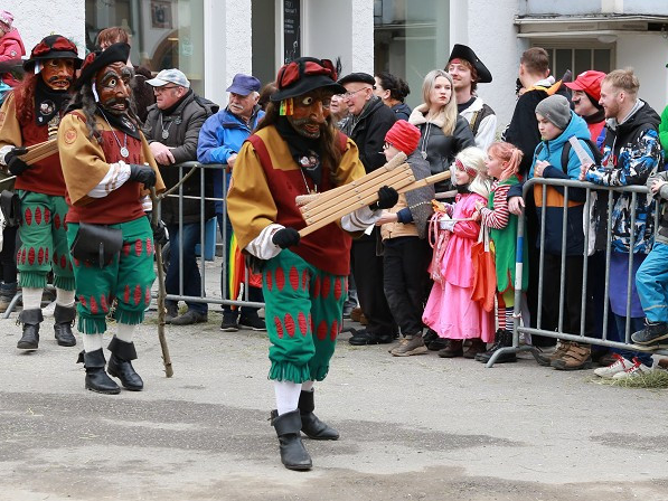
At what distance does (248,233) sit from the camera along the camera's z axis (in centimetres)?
698

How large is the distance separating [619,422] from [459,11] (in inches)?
474

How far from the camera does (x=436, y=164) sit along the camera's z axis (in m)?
10.5

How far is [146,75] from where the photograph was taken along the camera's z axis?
1357 centimetres

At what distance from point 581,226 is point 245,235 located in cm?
342

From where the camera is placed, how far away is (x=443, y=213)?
1041 cm

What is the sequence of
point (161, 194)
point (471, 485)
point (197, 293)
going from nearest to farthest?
1. point (471, 485)
2. point (161, 194)
3. point (197, 293)

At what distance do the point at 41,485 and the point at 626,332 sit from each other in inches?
172

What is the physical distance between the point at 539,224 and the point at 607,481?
3.56 meters

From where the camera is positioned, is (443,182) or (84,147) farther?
(443,182)

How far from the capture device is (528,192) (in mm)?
10004

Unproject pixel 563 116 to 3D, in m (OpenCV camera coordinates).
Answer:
(1.53, -0.89, 9.75)

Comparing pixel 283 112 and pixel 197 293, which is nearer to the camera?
pixel 283 112

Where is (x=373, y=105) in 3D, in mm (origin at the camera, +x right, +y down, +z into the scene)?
(290, -1074, 10896)

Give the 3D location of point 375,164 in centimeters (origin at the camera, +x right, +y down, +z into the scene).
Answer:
(30, -62, 1072)

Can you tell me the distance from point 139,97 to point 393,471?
6368 millimetres

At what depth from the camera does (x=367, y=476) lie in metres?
6.70

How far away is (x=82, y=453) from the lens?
711cm

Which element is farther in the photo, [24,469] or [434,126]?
[434,126]

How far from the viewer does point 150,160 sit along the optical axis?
8.95 metres

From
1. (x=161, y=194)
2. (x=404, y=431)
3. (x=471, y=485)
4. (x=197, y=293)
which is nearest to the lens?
(x=471, y=485)

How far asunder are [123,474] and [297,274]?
1236mm

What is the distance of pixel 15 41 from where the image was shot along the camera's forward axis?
1168 cm
